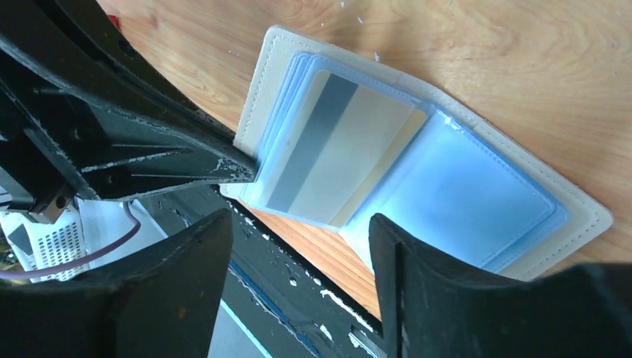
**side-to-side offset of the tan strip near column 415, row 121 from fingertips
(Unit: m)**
Centering the tool tip on the tan strip near column 415, row 121 calls for a sideways translation of 0.054 meters right.

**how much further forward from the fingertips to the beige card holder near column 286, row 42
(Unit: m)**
The approach depth from the fingertips to the beige card holder near column 286, row 42 is about 0.037 meters.

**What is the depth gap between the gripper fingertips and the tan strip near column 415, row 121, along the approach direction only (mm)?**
Projected onto the approach axis, the distance from the fingertips to the tan strip near column 415, row 121 comes to 34 millimeters.

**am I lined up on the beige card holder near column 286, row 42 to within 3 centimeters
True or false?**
false

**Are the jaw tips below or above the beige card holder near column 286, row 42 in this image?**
In the image, the jaw tips are below the beige card holder near column 286, row 42.

